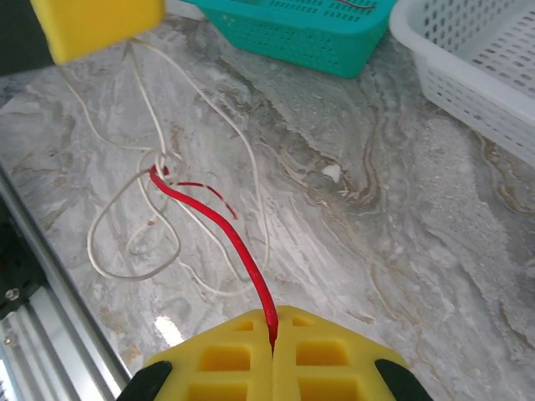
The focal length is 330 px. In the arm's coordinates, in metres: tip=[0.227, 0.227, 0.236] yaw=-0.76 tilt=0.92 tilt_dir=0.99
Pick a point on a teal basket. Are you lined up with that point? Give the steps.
Teal basket: at (331, 37)
Going straight down, the gripper lands at: (331, 347)
Offset right in the image ~ 0.035 m
Offset up in the image ~ 0.269 m
Image right, in the arm's axes = (cos(yaw), sin(yaw)) = (cos(-0.76), sin(-0.76)) = (0.725, -0.689)
Image up, in the arm's axes = (-sin(yaw), cos(yaw)) = (0.689, 0.725)
Move = offset right * image right + offset up * image up = 0.035 * (0.725, -0.689) + 0.269 * (0.689, 0.725) = (0.211, 0.171) m
Goal = tip + move = (0.227, 0.227) + (0.211, 0.171) = (0.438, 0.398) m
Distance to move = sqrt(0.211**2 + 0.171**2) = 0.272 m
Lined up (within 0.02 m)? 0.272 >= 0.02, so no
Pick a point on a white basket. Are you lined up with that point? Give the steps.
White basket: at (472, 46)
Going straight down, the gripper lands at: (331, 347)
Offset right in the image ~ 0.185 m
Offset up in the image ~ 0.295 m
Image right, in the arm's axes = (cos(yaw), sin(yaw)) = (cos(-0.76), sin(-0.76)) = (0.725, -0.689)
Image up, in the arm's axes = (-sin(yaw), cos(yaw)) = (0.689, 0.725)
Move = offset right * image right + offset up * image up = 0.185 * (0.725, -0.689) + 0.295 * (0.689, 0.725) = (0.337, 0.086) m
Goal = tip + move = (0.227, 0.227) + (0.337, 0.086) = (0.564, 0.313) m
Distance to move = sqrt(0.337**2 + 0.086**2) = 0.348 m
Lined up (within 0.02 m)? 0.348 >= 0.02, so no
